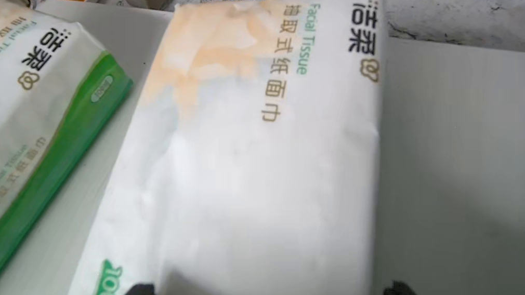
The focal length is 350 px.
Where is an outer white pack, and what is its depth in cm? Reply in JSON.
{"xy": [235, 218], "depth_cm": 9.0}
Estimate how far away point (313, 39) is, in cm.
11.4
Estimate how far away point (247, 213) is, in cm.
9.0
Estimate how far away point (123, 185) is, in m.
0.107
